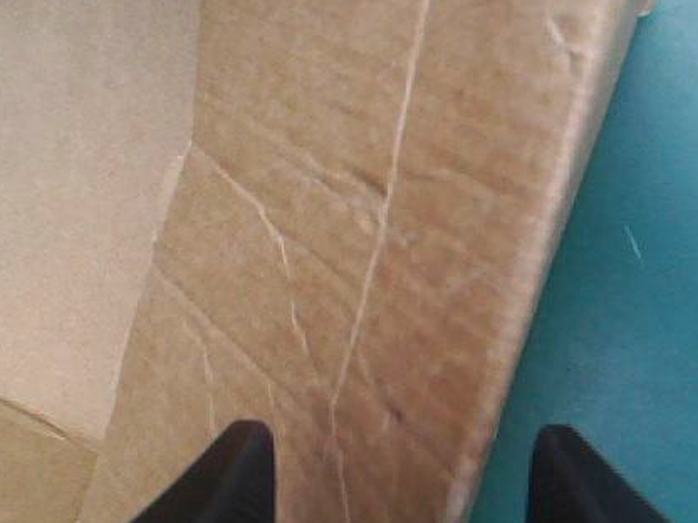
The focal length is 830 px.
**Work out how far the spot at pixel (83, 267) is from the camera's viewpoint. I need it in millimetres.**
Around 273mm.

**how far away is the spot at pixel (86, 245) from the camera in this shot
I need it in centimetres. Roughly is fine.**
Close to 27cm.

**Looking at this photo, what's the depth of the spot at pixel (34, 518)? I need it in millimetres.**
Close to 277mm.

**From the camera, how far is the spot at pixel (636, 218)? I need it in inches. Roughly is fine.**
About 8in from the camera.

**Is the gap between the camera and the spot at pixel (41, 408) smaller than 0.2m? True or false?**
False.

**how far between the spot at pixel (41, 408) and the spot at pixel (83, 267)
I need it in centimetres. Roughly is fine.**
I get 5cm.

